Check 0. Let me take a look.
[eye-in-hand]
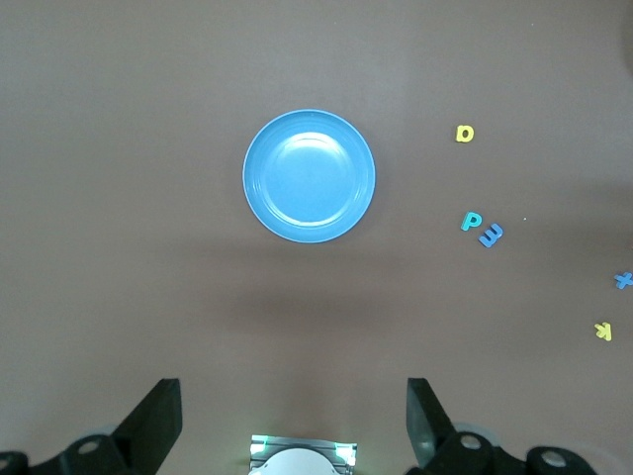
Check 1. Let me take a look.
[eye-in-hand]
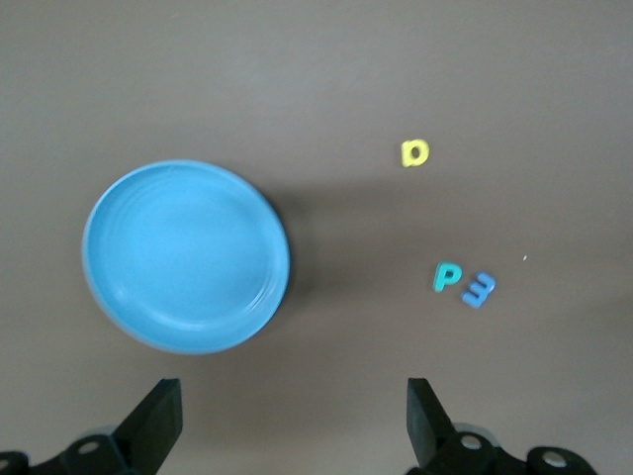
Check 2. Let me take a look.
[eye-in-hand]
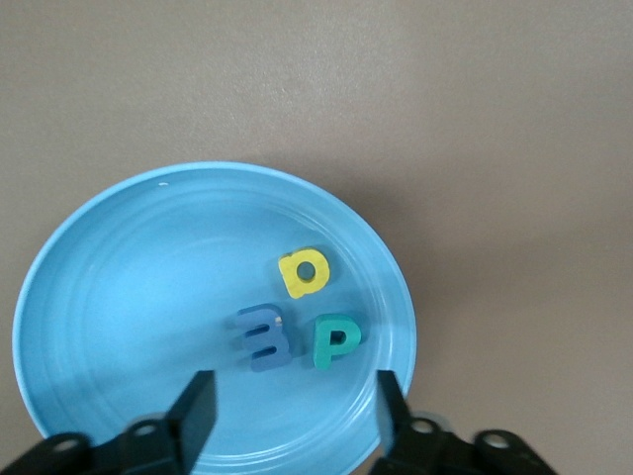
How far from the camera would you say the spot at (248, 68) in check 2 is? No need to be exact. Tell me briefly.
Around 0.18 metres.
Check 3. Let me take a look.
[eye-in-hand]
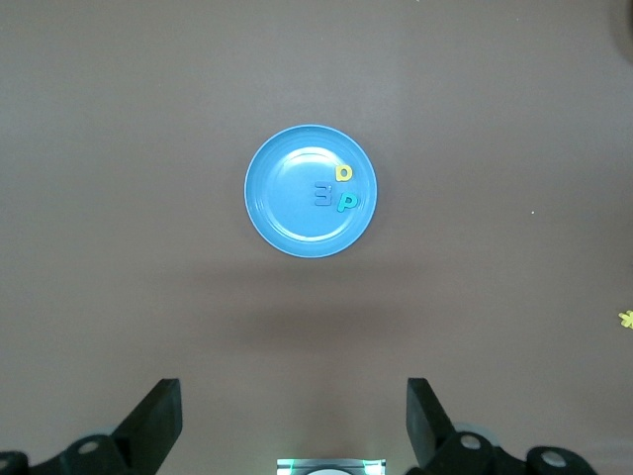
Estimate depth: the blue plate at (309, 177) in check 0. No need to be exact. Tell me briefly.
Around 0.59 metres.
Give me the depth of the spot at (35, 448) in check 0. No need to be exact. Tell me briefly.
It's about 0.70 metres away.
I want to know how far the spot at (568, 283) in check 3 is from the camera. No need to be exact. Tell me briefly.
The spot at (568, 283) in check 3 sits about 0.62 metres away.
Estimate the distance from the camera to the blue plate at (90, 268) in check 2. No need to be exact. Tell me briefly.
0.19 metres or so.
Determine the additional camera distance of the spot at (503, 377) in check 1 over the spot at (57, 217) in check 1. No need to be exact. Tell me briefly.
I'd say 0.07 metres.
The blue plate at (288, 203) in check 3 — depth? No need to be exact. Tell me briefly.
It's about 0.59 metres away.
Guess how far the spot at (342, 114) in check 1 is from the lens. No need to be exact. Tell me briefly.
It's 0.36 metres away.
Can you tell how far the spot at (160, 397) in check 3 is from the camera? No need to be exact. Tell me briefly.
Maybe 0.13 metres.
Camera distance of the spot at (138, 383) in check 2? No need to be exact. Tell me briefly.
The depth is 0.21 metres.
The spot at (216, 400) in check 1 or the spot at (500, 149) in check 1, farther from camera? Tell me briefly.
the spot at (216, 400) in check 1
